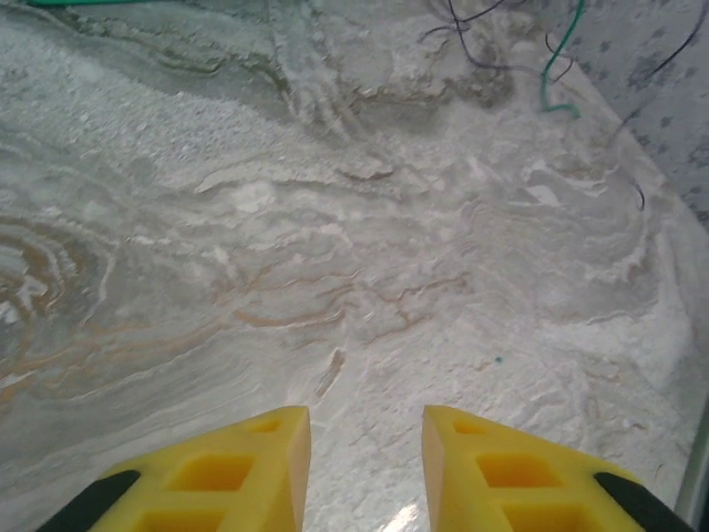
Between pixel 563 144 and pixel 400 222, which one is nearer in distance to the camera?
pixel 400 222

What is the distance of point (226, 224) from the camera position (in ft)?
0.654

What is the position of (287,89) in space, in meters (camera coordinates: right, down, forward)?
(-0.042, -0.104, 0.253)

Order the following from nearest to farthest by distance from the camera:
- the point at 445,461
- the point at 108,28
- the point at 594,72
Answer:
the point at 445,461 → the point at 108,28 → the point at 594,72

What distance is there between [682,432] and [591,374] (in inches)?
3.60

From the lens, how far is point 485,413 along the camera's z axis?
22.5 cm

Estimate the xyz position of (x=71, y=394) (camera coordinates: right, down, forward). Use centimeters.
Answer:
(-9.8, 4.3, 14.6)

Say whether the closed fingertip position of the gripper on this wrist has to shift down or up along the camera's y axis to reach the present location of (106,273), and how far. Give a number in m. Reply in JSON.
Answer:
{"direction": "up", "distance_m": 0.032}

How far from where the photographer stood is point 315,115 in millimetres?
255

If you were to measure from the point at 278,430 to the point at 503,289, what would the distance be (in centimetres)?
22.0

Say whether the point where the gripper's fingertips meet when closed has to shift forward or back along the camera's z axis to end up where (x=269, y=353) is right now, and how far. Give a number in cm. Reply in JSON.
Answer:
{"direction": "forward", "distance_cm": 9.1}

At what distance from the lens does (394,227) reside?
248 millimetres

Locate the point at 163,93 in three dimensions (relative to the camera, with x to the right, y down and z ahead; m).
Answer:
(-0.096, -0.085, 0.212)

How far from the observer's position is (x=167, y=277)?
0.580 ft

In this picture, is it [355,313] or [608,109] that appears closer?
[355,313]

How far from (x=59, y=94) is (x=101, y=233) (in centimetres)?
6.9

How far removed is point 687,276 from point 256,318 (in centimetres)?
41.1

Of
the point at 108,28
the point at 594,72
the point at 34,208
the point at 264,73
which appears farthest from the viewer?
the point at 594,72

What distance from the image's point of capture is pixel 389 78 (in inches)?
11.99

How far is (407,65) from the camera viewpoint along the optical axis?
32.2 cm

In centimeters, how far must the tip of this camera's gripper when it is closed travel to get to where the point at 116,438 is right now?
10.3

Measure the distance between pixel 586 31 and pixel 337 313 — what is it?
0.529 m

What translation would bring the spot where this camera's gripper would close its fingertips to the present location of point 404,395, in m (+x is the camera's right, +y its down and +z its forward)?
(0.020, 0.026, 0.114)

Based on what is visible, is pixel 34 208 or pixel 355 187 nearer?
pixel 34 208

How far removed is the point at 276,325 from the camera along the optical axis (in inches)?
7.51

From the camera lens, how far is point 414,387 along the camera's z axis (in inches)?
8.33

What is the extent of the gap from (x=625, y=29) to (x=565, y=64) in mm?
108
